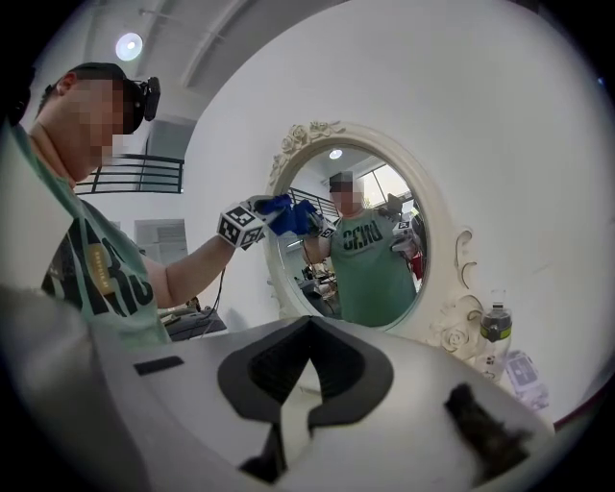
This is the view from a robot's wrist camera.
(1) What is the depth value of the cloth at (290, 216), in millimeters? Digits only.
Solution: 422
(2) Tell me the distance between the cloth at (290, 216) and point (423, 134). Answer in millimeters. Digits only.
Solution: 389
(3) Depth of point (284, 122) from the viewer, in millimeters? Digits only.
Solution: 407
